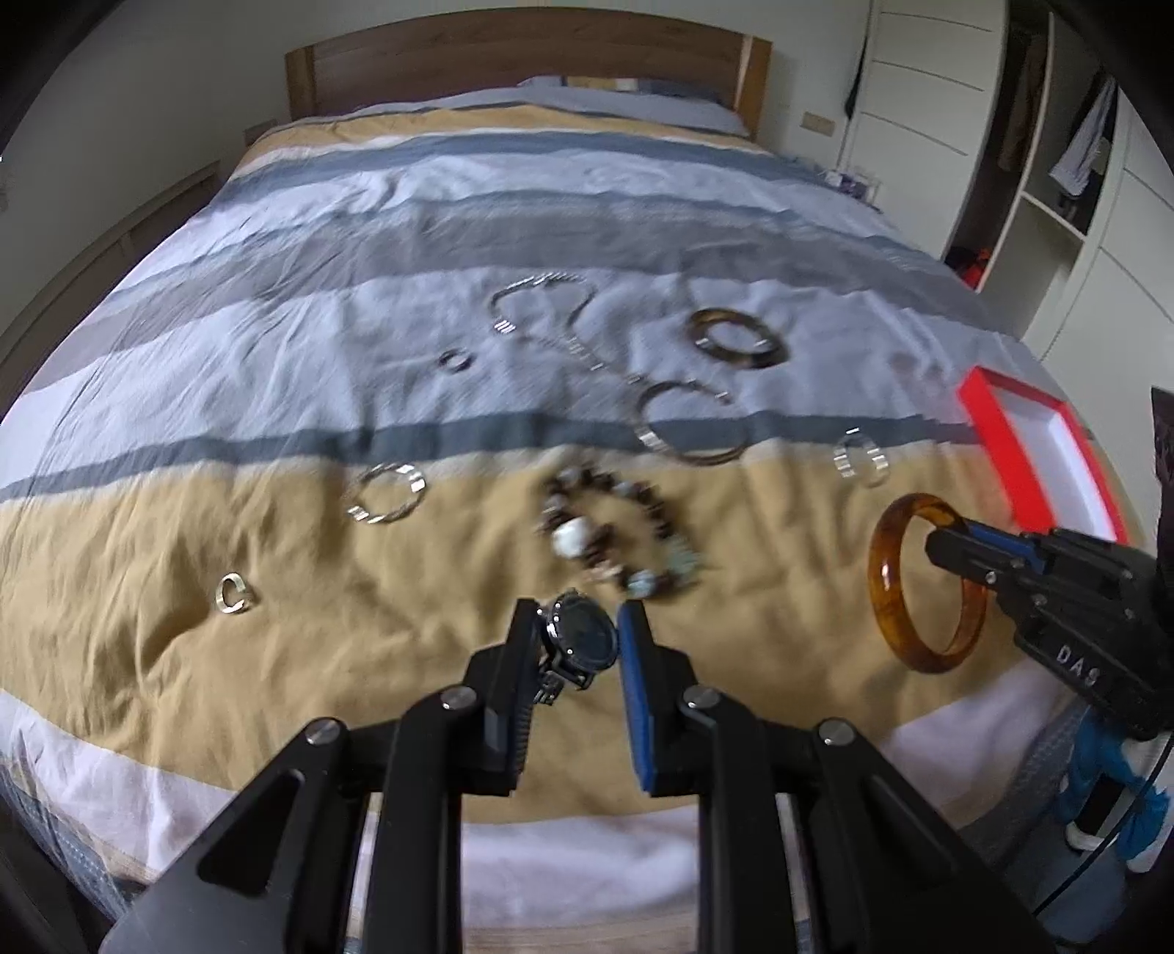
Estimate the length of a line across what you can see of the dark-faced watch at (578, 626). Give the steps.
Actual span ~ 2.4 cm
Edges: (576, 687), (580, 593)
Span in the image = sqrt((580 - 576)**2 + (687 - 593)**2) = 94 px
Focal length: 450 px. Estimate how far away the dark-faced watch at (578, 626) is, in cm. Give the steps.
Distance = focal length * actual span / span in the image = 450 * 2.4 / 94 = 11.5 cm
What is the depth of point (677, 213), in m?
0.472
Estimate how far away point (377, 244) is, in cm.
38.1
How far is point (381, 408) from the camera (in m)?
0.238
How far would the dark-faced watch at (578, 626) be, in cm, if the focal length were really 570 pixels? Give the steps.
Distance = focal length * actual span / span in the image = 570 * 2.4 / 94 = 14.6 cm
